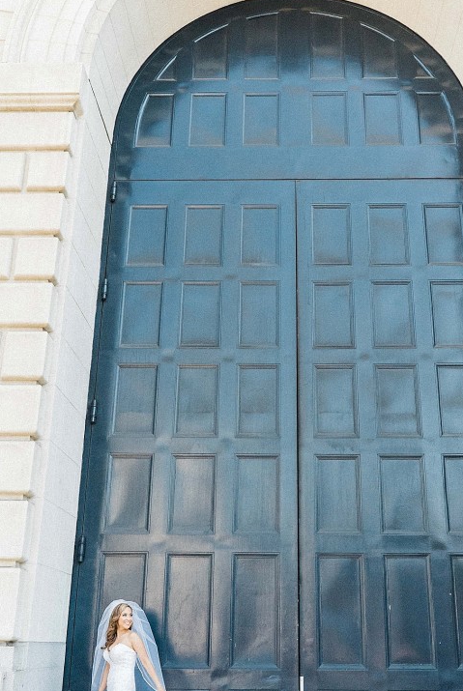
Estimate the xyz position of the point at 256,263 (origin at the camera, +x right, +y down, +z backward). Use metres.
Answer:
(0.27, -0.86, -7.61)

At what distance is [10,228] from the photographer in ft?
22.0

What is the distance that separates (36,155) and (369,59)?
165 inches

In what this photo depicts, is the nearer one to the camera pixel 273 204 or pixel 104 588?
pixel 104 588

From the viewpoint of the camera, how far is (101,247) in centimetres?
774

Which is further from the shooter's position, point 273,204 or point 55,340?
point 273,204

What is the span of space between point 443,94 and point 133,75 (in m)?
3.63

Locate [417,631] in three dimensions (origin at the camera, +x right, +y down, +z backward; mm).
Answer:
(1648, 2543, -6263)

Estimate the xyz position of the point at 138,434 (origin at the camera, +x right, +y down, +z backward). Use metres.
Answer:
(-0.90, 0.87, -7.04)

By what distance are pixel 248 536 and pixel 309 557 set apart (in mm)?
589

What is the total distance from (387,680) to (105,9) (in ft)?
23.3

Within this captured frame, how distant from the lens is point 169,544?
6.63 m

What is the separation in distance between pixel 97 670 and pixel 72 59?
5.71 m

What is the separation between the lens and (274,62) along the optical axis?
8.66 meters

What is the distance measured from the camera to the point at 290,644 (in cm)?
629

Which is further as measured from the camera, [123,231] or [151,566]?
[123,231]

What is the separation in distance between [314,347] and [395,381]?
2.87 ft

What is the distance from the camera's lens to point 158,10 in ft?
27.7

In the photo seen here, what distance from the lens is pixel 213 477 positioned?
269 inches

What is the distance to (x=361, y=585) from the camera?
6429mm

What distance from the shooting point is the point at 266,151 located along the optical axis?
8.13 m
